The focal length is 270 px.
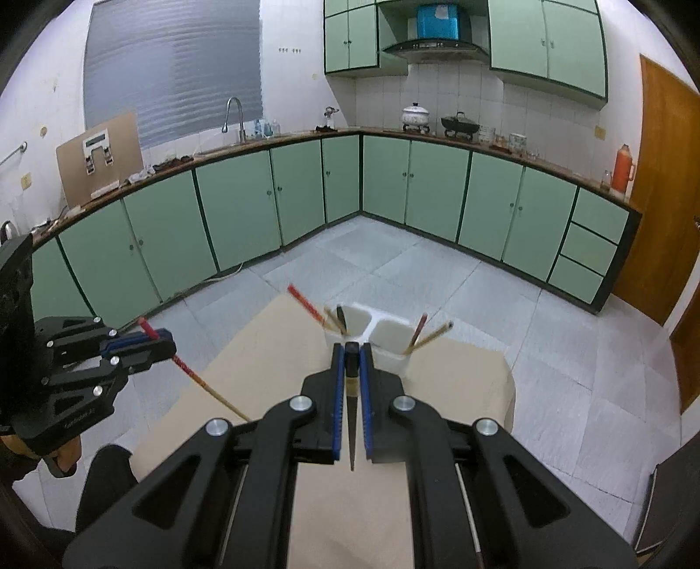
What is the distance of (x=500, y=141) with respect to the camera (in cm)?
142.0

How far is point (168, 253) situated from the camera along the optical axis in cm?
127.8

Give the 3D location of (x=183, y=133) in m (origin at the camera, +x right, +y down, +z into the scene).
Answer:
(-1.206, -1.105, 1.422)

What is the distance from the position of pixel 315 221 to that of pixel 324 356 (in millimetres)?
1651

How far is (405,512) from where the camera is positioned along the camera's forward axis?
0.283 meters

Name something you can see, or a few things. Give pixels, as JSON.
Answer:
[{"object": "red-topped chopstick", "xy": [188, 372]}, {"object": "white holder", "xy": [385, 342]}, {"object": "black chopstick", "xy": [351, 394]}]

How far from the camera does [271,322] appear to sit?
0.609m

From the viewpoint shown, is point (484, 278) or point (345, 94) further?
point (345, 94)

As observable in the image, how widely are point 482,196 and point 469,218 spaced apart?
0.643 ft

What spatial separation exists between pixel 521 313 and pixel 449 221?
851mm

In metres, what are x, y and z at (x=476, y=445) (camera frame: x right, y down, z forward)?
(0.037, 0.047, 0.063)

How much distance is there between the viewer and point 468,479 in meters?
0.061

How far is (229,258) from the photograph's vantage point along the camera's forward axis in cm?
161.0

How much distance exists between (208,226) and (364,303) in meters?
1.028

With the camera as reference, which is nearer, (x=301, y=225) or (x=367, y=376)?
(x=367, y=376)

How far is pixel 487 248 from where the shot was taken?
171.5cm

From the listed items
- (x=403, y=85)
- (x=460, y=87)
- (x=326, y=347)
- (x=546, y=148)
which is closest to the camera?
(x=326, y=347)

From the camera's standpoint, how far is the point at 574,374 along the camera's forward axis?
95.3 cm
